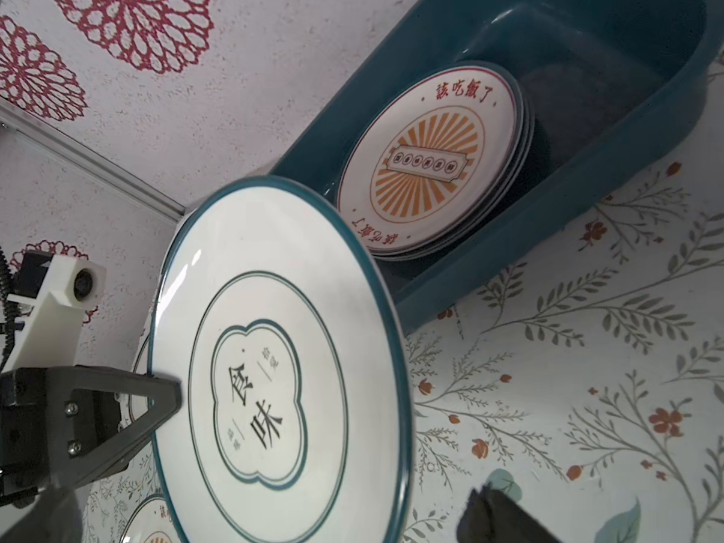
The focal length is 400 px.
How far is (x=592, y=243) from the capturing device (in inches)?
11.84

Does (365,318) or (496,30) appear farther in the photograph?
(496,30)

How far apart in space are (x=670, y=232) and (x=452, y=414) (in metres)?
0.166

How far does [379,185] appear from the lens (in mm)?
411

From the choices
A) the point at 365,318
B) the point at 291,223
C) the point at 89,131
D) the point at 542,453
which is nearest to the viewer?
the point at 365,318

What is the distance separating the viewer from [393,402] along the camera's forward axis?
125mm

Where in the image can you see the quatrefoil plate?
(282, 408)

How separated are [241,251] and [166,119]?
0.538 meters

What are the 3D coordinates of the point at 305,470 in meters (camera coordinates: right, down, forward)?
(-0.023, 0.075, 0.158)

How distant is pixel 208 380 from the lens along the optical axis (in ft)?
0.676

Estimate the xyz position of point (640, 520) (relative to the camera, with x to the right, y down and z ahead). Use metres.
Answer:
(0.136, 0.118, 0.233)

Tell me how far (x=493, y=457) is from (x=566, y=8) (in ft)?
1.052

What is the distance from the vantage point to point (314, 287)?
0.514 ft

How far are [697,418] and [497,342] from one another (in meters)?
0.104

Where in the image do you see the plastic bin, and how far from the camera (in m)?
[612, 26], 0.324 m

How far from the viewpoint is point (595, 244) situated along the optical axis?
0.300m

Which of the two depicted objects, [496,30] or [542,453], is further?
[496,30]

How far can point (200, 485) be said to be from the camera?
0.662ft

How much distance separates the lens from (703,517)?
0.222 m

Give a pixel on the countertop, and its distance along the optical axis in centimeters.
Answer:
(643,370), 25.8 centimeters
